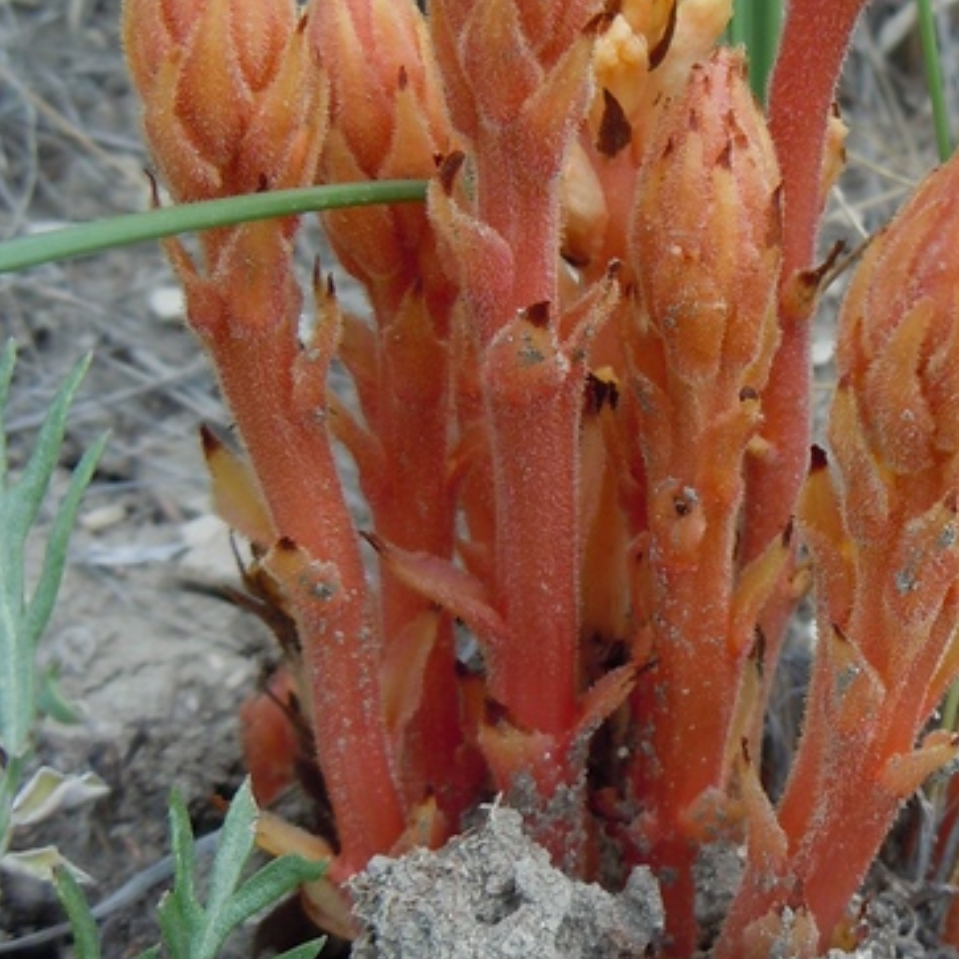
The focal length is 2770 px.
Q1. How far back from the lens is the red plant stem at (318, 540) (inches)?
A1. 13.5 inches

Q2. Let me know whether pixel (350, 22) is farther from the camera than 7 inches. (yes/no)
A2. yes

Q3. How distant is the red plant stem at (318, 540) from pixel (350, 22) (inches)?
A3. 2.5 inches

